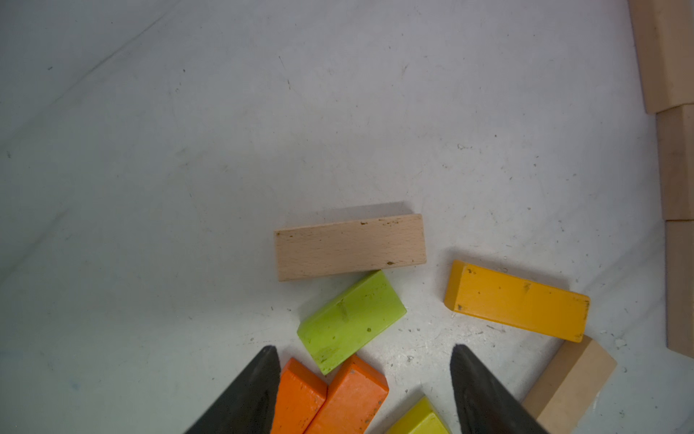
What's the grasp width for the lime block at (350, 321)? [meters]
0.032 meters
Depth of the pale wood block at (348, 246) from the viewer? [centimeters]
14.5 centimeters
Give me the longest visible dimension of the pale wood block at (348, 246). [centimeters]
8.8 centimeters
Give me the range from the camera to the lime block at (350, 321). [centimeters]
14.5 centimeters
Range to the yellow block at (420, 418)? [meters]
0.150 meters
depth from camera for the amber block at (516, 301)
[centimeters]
15.4 centimeters
